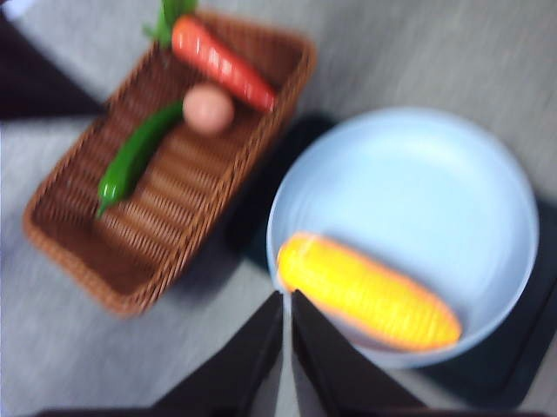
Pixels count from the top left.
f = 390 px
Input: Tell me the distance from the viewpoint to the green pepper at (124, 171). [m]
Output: The green pepper at (124, 171) sits 0.399 metres from the camera.
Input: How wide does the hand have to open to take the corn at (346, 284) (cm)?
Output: In reality, the corn at (346, 284) is 5.0 centimetres wide.
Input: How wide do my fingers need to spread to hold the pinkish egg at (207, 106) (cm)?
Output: The width across the pinkish egg at (207, 106) works out to 5.2 centimetres.
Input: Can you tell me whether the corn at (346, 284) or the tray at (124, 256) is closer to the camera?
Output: Checking the corn at (346, 284) against the tray at (124, 256), the one with less depth is the corn.
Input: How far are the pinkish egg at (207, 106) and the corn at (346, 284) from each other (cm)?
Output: Measured in 3D, the distance from the pinkish egg at (207, 106) to the corn at (346, 284) is 22.9 centimetres.
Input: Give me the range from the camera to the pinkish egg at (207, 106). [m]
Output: The camera is separated from the pinkish egg at (207, 106) by 0.394 metres.
